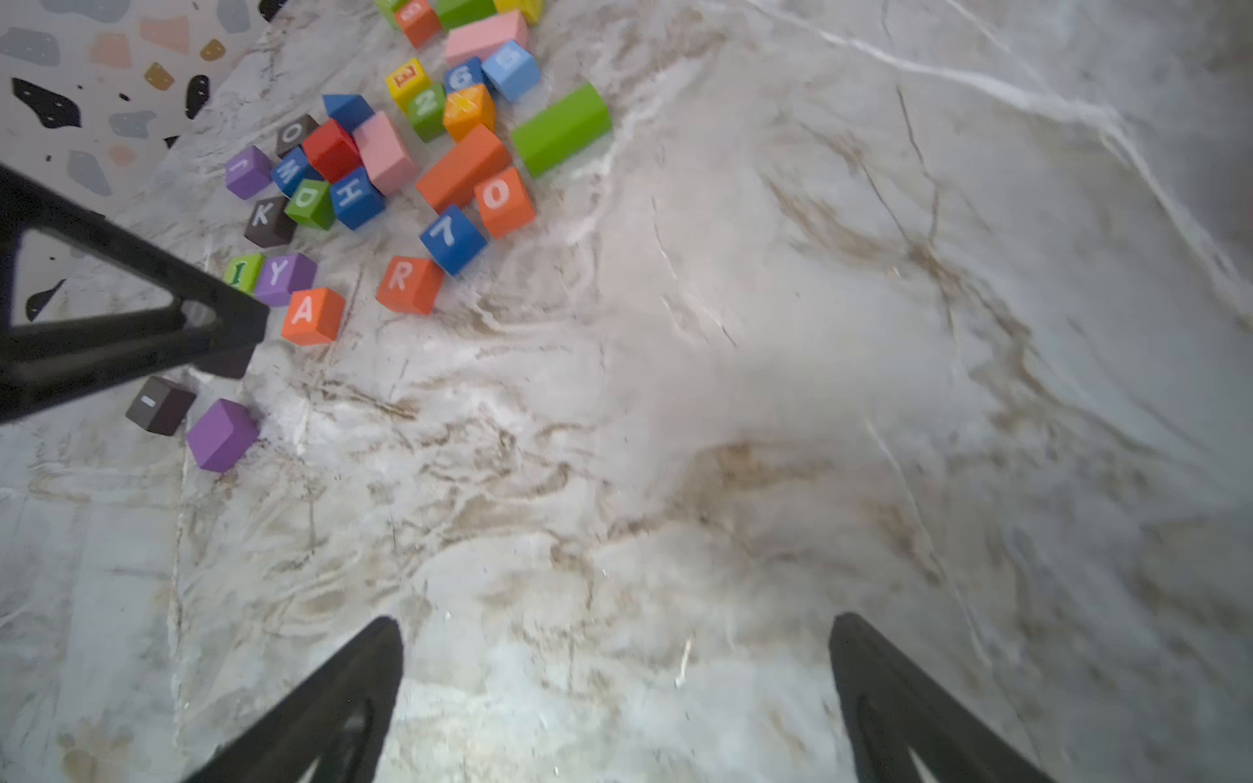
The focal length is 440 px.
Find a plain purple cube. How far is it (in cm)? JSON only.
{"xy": [224, 433], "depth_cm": 26.1}
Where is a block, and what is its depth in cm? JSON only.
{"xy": [315, 311], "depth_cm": 27.4}
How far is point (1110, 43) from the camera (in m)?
0.209
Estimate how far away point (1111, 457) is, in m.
0.158
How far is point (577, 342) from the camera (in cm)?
23.4
